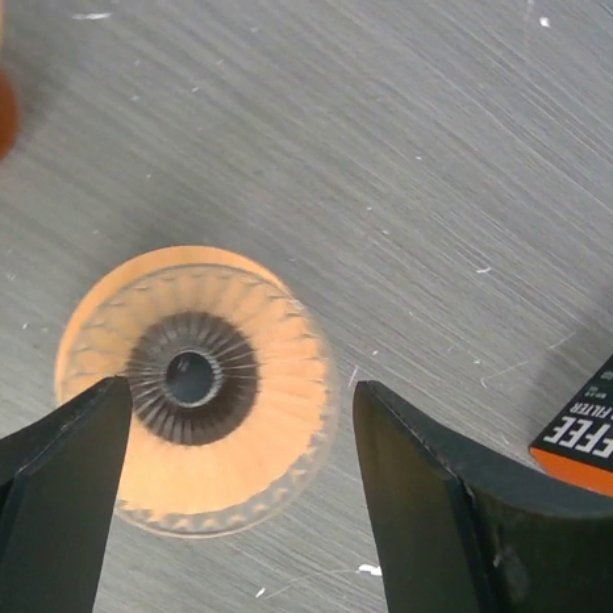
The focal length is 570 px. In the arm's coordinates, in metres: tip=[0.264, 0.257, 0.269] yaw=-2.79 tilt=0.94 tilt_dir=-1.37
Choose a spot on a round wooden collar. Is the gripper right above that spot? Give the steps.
Round wooden collar: at (192, 312)
Spot straight below the gripper: (194, 375)
Offset right in the picture ≈ 0.000 m
Offset up in the picture ≈ 0.028 m
Picture right, in the arm's axes = (cos(yaw), sin(yaw)) = (cos(-2.79), sin(-2.79)) = (-0.939, -0.344)
Picture up, in the arm's axes = (-sin(yaw), cos(yaw)) = (0.344, -0.939)
Move = offset right × picture right + offset up × picture up = 0.000 × (-0.939, -0.344) + 0.028 × (0.344, -0.939) = (0.010, -0.026) m
Goal = tip + move = (0.264, 0.257) + (0.010, -0.026) = (0.274, 0.231) m
Distance to move = √(0.010² + (-0.026)²) = 0.028 m
Lined up (within 0.02 m)? 0.028 ≥ 0.02, so no
